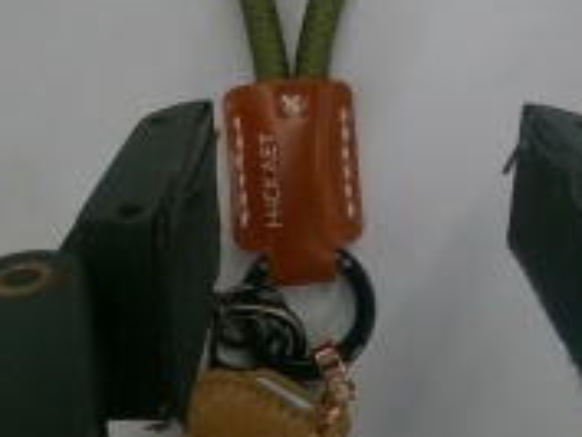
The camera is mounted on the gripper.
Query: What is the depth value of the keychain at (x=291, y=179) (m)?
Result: The z-distance from the camera to the keychain at (x=291, y=179) is 0.138m.
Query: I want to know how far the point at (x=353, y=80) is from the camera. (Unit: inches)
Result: The camera is separated from the point at (x=353, y=80) by 5.9in.
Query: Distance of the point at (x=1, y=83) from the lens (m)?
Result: The distance from the camera to the point at (x=1, y=83) is 0.143m.
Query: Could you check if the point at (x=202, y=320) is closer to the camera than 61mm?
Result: no
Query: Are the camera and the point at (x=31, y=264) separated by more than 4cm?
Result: yes
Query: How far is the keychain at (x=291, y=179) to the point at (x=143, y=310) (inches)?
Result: Measured point to point, the keychain at (x=291, y=179) and the point at (x=143, y=310) are 2.5in apart.
